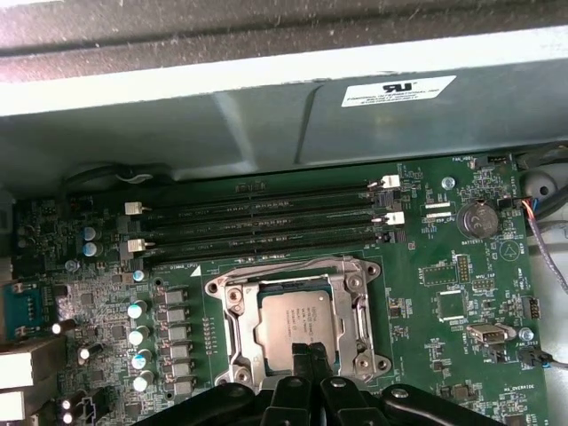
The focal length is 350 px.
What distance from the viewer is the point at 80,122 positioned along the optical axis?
0.11 meters

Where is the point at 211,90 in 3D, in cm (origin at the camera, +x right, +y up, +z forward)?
(-1.3, 2.2, 6.1)

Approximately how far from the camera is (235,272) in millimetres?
206

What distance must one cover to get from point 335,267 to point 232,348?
2.96 inches

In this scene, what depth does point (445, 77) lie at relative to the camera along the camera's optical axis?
0.314 ft

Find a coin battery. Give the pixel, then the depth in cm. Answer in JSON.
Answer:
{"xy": [477, 218], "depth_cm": 20.4}

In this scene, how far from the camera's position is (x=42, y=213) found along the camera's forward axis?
0.682 ft

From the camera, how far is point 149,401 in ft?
0.67

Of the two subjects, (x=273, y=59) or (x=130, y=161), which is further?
(x=130, y=161)

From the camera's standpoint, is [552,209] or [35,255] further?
[552,209]

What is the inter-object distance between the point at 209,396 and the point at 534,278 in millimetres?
218

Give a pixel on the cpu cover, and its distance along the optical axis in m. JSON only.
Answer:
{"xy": [232, 307], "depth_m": 0.202}

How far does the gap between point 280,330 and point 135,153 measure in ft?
0.40

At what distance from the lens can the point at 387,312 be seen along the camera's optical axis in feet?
0.68

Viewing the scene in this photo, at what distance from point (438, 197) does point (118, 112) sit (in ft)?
0.59

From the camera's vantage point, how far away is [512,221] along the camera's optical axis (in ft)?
0.69

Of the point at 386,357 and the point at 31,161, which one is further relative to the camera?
the point at 386,357

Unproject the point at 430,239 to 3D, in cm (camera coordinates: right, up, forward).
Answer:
(8.8, -1.3, 21.0)

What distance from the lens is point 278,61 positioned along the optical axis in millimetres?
61
